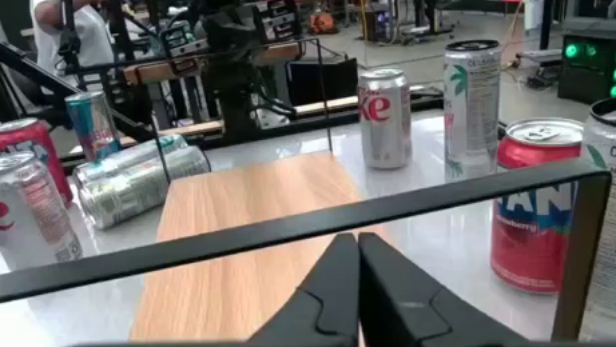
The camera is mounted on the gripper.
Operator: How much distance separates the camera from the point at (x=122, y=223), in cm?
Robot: 53.0 centimeters.
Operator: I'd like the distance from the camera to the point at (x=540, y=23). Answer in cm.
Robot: 350.1 centimeters.
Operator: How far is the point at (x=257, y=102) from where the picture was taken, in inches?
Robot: 31.4 inches.
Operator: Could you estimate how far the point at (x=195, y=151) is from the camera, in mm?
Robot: 597 millimeters.
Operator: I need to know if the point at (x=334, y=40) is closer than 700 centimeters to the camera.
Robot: Yes.
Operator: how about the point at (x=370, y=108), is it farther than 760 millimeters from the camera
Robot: No.
